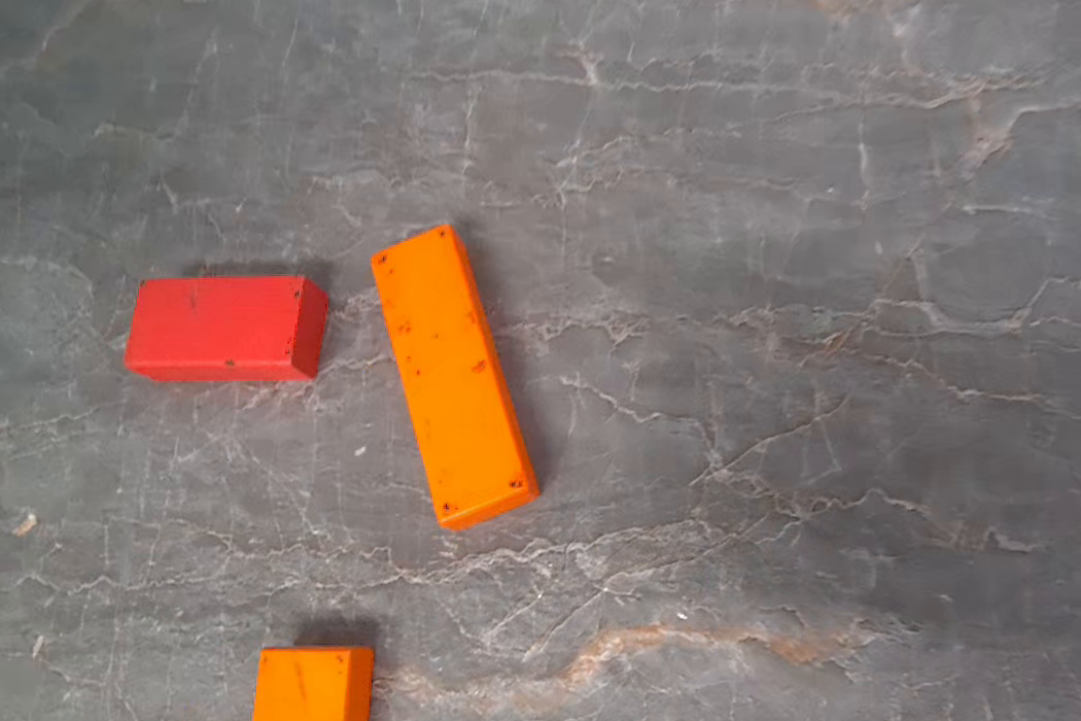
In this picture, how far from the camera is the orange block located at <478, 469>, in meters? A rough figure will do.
About 0.21 m.
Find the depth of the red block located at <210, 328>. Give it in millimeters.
About 234 mm.
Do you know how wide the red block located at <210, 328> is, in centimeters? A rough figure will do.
About 3 cm.
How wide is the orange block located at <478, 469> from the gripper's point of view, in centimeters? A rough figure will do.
About 3 cm.
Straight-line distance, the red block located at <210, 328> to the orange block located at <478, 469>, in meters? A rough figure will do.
About 0.11 m.
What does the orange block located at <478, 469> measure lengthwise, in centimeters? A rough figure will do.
About 9 cm.
